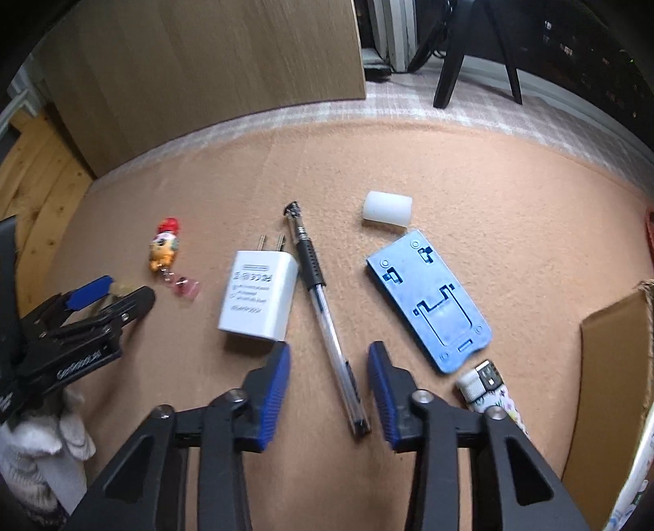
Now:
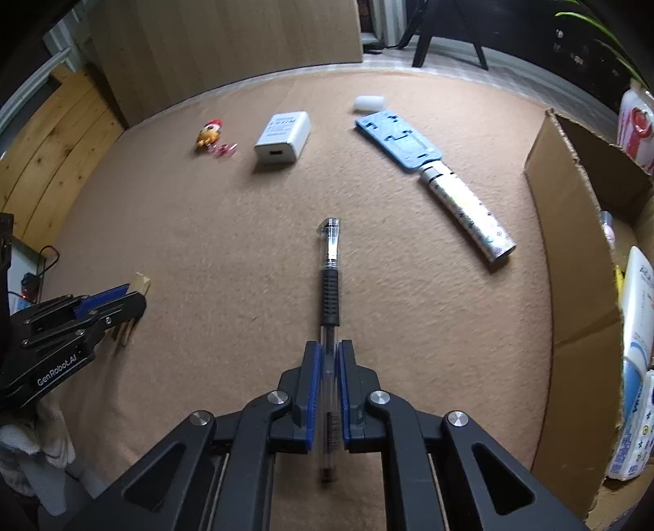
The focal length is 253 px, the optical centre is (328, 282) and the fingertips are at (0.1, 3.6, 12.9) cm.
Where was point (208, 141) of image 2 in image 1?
[162, 264]
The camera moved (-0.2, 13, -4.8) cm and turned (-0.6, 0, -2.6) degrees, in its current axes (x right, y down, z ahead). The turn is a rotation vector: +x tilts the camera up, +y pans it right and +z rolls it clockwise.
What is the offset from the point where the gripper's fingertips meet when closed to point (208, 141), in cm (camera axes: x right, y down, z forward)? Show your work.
Match in image 1: (162, 264)
Lens distortion: too large to triangulate
Estimated depth ≈ 21.8 cm
Right of the camera ≈ -12.9 cm
Down from the camera ≈ -15.2 cm
Offset = (right, down, depth) − fingertips = (-12.9, -15.2, 21.8) − (0.1, 3.6, 12.9) = (-13.0, -18.8, 8.9) cm
Is that point where the fingertips would close? no
